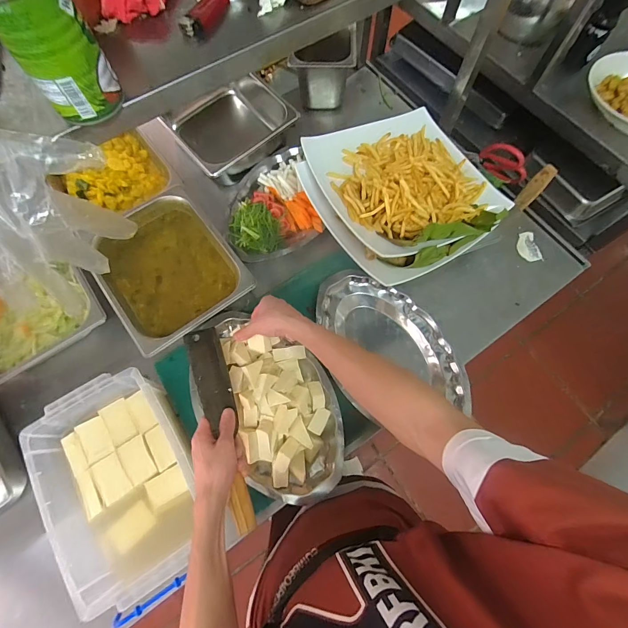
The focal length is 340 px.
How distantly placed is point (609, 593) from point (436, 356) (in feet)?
1.72

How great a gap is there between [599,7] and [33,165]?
5.434ft

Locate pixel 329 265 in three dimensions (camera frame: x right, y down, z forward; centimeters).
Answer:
(3.7, -11.3, 79.9)

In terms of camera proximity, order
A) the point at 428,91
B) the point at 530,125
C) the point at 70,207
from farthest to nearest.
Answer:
the point at 428,91 > the point at 530,125 > the point at 70,207

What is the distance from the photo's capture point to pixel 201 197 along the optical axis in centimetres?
94.6

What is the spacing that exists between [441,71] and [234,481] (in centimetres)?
183.6

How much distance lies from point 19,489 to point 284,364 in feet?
1.83

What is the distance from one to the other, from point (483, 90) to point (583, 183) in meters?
0.56

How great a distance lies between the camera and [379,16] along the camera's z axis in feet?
5.08

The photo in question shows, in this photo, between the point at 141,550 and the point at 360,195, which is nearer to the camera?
the point at 141,550

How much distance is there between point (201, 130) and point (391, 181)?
666 millimetres

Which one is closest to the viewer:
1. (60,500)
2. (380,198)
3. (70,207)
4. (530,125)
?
(70,207)

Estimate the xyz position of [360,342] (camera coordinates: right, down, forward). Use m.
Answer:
(0.104, 0.062, 0.751)

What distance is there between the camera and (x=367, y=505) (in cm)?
51.4

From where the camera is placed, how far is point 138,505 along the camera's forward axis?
0.62 meters

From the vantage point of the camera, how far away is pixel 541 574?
245 mm

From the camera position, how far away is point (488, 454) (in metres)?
0.32

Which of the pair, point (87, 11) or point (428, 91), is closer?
point (87, 11)

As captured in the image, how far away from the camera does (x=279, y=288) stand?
0.82 m

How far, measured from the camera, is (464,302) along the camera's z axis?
80.2 centimetres

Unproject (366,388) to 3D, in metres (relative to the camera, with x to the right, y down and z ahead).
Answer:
(0.071, 0.100, 0.455)

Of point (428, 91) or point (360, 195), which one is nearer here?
point (360, 195)

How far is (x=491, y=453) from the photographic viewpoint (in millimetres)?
315
